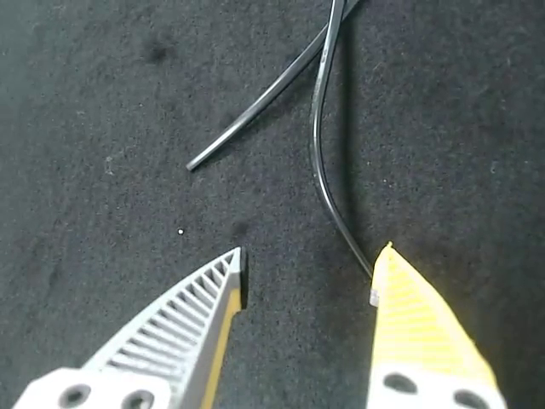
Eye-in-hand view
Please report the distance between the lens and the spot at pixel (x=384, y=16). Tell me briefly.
Depth: 0.161m.
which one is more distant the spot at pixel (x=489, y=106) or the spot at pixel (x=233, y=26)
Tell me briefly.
the spot at pixel (x=233, y=26)
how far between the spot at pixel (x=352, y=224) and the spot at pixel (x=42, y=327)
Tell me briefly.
The distance is about 0.156m.
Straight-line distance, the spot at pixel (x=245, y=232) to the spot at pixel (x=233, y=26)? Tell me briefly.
About 0.100m.
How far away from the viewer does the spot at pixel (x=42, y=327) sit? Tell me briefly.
Close to 0.189m.
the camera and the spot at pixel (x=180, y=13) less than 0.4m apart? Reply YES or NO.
YES
